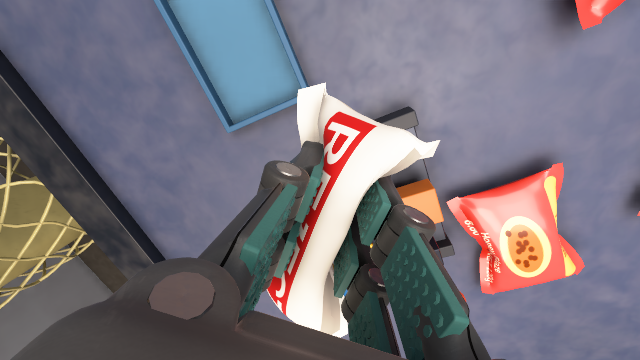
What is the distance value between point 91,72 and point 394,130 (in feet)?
1.506

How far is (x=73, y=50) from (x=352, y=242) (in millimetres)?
473

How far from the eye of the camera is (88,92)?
37.8 centimetres

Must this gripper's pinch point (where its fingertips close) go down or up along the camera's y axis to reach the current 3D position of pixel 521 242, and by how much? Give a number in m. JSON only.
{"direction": "down", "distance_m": 0.070}

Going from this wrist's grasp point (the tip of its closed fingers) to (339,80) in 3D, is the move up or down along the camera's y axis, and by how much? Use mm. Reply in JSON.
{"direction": "up", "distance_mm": 145}

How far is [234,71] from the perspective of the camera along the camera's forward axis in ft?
1.128

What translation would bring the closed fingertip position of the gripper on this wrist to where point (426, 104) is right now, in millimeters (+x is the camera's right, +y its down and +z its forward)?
(134, -114, 210)

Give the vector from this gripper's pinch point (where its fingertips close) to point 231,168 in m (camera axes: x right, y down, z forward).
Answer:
(-0.144, -0.033, 0.277)

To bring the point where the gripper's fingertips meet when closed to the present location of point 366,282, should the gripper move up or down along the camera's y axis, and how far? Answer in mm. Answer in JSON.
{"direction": "down", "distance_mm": 24}

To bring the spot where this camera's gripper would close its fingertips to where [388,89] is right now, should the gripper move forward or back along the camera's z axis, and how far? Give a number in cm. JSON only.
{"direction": "forward", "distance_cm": 20.7}

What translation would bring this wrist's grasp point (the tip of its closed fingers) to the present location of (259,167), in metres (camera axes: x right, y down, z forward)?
(-0.098, -0.034, 0.271)

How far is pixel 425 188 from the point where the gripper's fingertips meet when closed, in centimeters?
22.7

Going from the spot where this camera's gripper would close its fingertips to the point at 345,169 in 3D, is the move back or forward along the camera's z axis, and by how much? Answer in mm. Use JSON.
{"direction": "back", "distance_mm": 30}

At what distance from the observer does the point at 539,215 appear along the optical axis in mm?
334

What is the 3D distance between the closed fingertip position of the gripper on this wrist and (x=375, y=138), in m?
0.045

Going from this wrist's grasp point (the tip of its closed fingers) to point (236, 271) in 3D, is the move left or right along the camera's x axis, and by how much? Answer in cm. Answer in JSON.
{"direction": "left", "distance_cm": 2.1}

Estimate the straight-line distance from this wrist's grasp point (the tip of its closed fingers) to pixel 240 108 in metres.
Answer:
0.287

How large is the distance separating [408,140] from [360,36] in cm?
26.7

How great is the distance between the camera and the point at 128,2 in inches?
12.77

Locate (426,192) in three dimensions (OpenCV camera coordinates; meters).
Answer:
(0.129, 0.015, 0.313)
